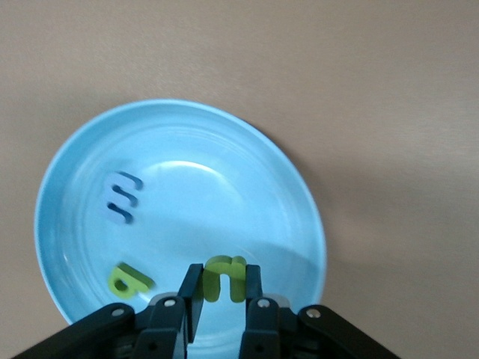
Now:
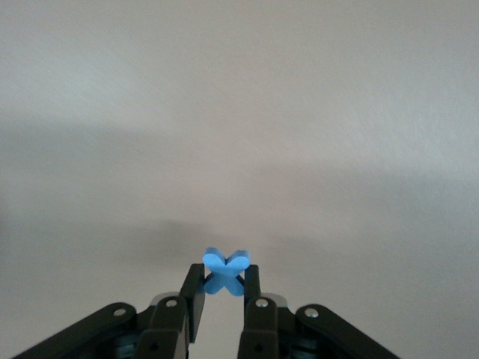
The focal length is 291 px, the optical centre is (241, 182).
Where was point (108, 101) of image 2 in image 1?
out of view
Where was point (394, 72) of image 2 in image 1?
out of view
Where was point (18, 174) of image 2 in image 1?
[415, 220]
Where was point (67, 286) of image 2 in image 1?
[436, 344]
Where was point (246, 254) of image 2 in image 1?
moved
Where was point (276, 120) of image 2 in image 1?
out of view
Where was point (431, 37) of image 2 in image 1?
out of view
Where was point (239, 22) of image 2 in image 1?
out of view
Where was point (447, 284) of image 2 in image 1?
out of view
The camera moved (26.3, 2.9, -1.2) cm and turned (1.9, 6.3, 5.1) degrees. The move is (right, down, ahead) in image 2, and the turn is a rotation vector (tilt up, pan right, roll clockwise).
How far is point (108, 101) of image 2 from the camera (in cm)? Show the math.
In image 1: out of view, so can't triangulate
Estimated depth ≈ 20.6 cm
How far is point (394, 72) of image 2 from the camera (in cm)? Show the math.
In image 1: out of view, so can't triangulate
Estimated depth ≈ 20.2 cm
